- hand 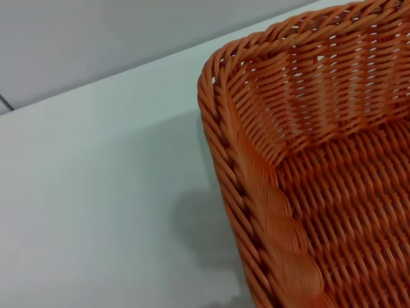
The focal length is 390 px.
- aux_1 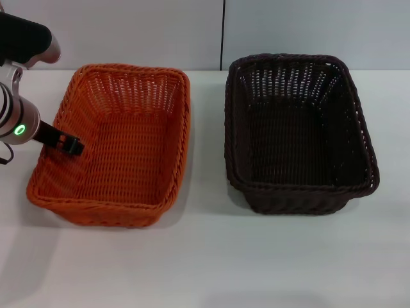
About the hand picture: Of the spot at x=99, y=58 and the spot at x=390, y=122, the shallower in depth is the spot at x=390, y=122.
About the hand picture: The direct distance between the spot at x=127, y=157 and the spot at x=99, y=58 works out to 10.2 centimetres.
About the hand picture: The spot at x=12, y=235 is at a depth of 29.8 centimetres.
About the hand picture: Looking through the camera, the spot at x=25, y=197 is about 31.4 centimetres away.
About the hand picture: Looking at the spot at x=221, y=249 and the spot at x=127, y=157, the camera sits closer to the spot at x=221, y=249.
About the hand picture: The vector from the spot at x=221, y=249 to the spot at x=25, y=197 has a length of 16.4 centimetres.
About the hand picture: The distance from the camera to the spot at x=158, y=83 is 35.1 centimetres.
